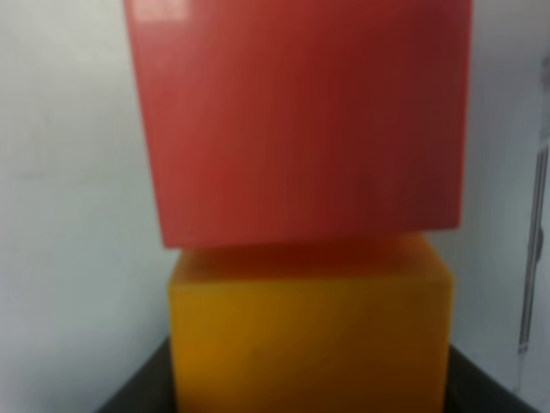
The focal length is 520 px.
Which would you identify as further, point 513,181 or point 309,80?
point 513,181

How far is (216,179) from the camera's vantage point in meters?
0.074

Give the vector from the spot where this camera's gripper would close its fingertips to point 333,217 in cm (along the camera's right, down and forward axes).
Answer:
(0.6, -2.8, -4.4)

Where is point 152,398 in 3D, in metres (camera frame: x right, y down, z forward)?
(-0.022, 0.034, 0.094)

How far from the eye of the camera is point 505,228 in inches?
4.37

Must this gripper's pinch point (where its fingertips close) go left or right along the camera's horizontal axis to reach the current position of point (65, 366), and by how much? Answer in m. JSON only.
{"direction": "left", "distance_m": 0.049}

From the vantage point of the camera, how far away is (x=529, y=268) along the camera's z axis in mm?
116

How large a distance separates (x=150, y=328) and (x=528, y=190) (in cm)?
8.5

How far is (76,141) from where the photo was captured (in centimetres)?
9.9

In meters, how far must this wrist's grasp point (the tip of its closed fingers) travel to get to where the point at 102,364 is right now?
0.042

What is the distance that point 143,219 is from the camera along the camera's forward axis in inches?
4.16

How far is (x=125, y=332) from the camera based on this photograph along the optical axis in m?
0.107

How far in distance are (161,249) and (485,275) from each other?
7.0 centimetres

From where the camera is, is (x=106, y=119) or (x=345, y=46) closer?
(x=345, y=46)

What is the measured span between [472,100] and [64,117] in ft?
0.253

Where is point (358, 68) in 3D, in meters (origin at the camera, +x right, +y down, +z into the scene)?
(0.011, -0.018, 0.070)

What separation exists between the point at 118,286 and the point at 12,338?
0.086ft

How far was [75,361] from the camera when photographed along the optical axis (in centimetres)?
11.7

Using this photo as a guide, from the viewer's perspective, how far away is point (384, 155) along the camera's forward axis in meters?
0.073

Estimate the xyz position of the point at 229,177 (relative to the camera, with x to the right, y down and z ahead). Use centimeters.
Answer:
(-0.7, -0.4, 7.4)

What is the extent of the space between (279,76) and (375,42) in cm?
1.3

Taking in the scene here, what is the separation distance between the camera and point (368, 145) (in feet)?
0.239
